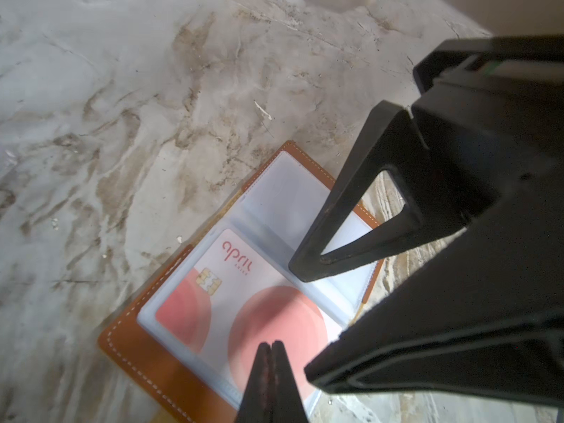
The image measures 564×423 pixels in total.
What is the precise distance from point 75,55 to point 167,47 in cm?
5.6

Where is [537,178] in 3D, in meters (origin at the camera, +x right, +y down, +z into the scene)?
(0.045, -0.005, 0.045)

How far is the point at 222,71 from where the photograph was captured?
0.603 ft

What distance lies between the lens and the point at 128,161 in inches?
5.36

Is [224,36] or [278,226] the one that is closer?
[278,226]

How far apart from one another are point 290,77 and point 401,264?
167 millimetres

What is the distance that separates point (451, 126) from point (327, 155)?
0.123 meters

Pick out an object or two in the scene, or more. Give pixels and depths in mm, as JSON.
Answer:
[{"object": "red-circled credit card", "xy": [266, 322], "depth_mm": 121}]

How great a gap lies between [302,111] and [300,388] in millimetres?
178

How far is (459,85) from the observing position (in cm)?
7.6

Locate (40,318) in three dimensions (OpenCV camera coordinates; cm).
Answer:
(-10.8, 4.5, 9.9)

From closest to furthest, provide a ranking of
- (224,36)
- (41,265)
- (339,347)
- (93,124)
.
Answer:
(339,347), (41,265), (93,124), (224,36)

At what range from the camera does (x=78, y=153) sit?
0.419ft

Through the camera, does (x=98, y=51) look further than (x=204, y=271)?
Yes

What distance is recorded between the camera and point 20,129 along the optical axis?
0.400ft

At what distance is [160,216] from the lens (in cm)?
13.2

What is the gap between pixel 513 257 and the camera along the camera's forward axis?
0.043 metres

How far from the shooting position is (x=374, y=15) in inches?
11.41
